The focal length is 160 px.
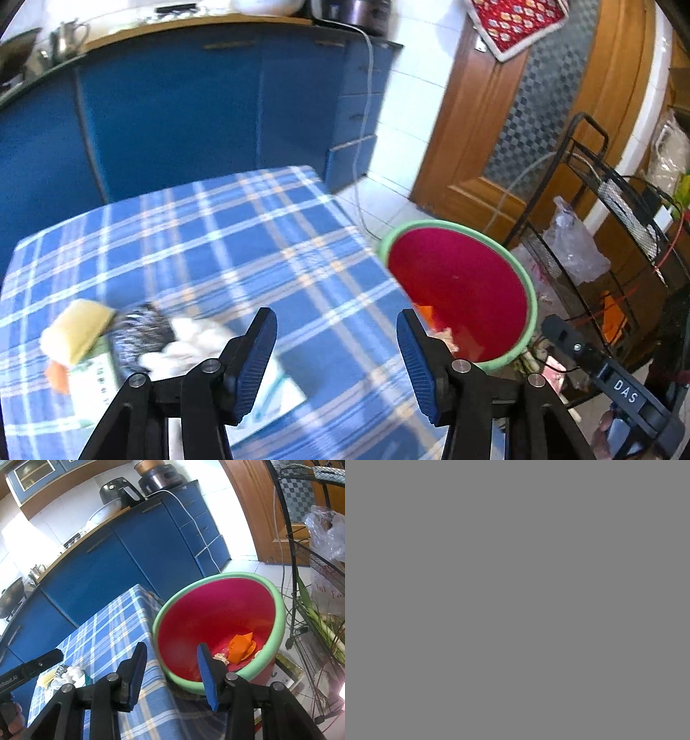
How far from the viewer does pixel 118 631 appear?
33.7cm

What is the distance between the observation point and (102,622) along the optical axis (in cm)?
42.6

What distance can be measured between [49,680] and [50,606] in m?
0.451

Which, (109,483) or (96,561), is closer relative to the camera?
(96,561)

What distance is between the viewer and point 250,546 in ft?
3.707

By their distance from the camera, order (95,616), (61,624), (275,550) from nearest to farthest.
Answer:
(95,616)
(61,624)
(275,550)

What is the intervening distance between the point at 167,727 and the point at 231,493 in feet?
4.100

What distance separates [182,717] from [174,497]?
1.115 m

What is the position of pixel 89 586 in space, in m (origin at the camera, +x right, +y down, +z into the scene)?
(-0.412, -0.073, 0.708)

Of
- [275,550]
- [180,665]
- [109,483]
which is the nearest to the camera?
[180,665]

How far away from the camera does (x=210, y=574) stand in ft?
4.014

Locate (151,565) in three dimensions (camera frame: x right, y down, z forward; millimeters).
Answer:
(-124, -202, 904)

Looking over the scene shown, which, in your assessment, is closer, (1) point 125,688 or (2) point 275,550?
(1) point 125,688

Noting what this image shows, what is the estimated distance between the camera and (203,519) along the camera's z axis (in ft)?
3.597

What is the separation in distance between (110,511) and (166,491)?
380 millimetres

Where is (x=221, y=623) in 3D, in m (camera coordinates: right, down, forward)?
(0.133, 0.062, 0.412)

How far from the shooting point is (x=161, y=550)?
0.932m

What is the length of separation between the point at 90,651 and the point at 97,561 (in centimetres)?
51.7

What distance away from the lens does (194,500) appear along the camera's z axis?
39.84 inches

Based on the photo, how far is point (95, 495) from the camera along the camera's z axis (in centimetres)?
99.9

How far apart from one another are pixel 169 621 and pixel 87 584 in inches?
21.88

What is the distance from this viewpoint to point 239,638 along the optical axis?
1.368 feet
